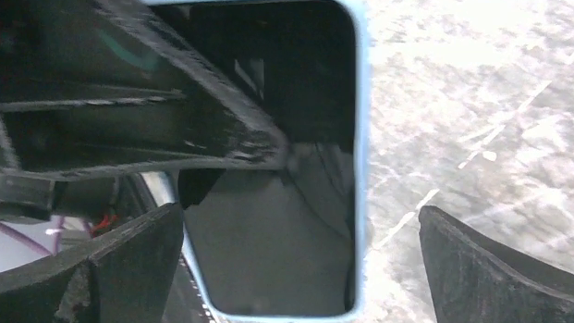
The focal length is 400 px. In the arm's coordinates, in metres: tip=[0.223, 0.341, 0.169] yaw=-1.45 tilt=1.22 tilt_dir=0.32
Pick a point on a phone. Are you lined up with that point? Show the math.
Phone: at (276, 240)
Going straight down, the gripper lands at: (299, 214)
Gap right in the picture ~ -0.014 m
Gap up in the picture ~ -0.007 m
Picture right, in the arm's axes = (cos(yaw), sin(yaw)) = (cos(-1.45), sin(-1.45)) = (0.121, -0.993)
Picture up, in the arm's axes = (-sin(yaw), cos(yaw)) = (0.993, 0.121)
Move = gap right * picture right + gap up * picture up = -0.014 * (0.121, -0.993) + (-0.007) * (0.993, 0.121) = (-0.009, 0.013) m
New position = tip + move = (0.223, 0.341) + (-0.009, 0.013) = (0.214, 0.354) m
Distance to move = sqrt((-0.009)**2 + 0.013**2) = 0.016 m
Lined up (within 0.02 m)? 0.016 < 0.02, so yes
